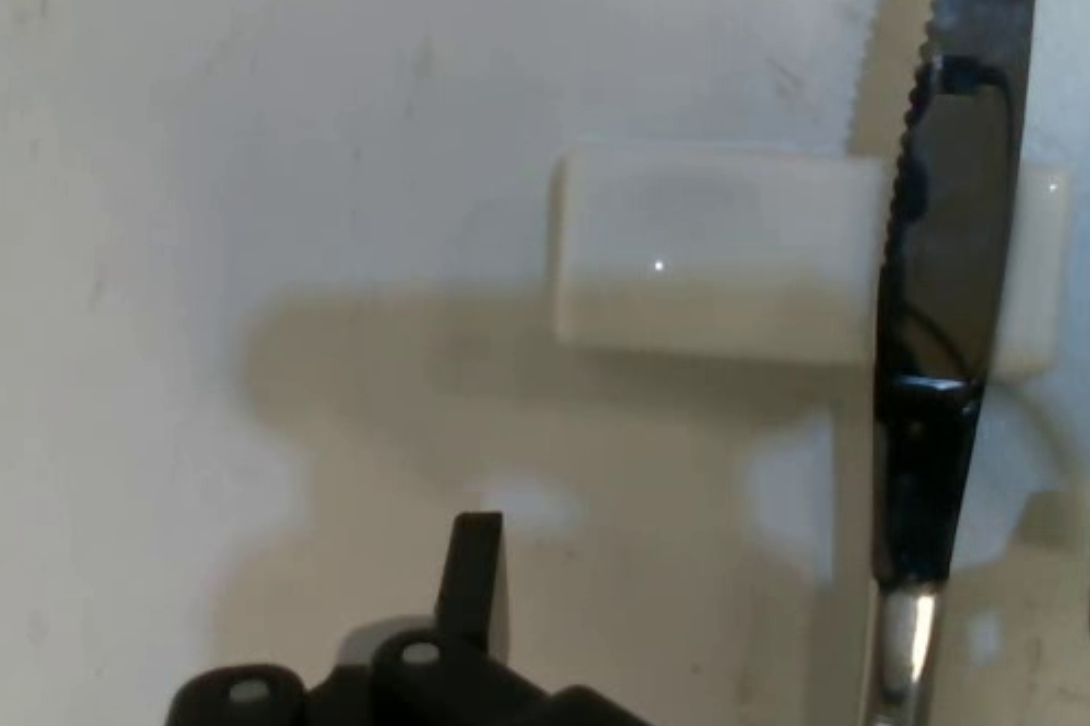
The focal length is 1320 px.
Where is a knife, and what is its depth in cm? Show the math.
Position in the image: (941, 292)
Edges: (885, 262), (1003, 278)
Size in pixels = √((1003 - 885)² + (278 - 262)²) = 119 px
Actual size ≈ 1.7 cm
Distance from the camera = focal length × actual size / size in pixels = 1320 × 1.7 / 119 = 18.9 cm
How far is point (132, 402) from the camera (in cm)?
23.3
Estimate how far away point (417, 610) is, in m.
0.227
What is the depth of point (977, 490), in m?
0.213
